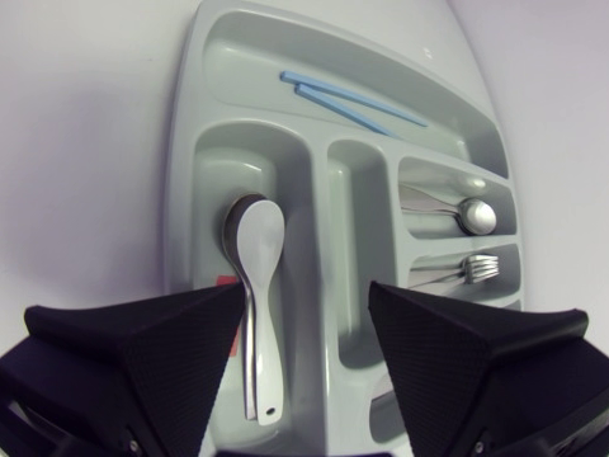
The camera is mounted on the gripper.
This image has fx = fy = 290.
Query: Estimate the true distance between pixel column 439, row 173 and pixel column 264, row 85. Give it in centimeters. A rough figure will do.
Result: 15
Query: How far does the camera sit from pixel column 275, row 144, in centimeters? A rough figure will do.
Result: 14
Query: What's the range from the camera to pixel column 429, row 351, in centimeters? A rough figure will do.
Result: 7
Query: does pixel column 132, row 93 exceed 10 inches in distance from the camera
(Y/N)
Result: N.
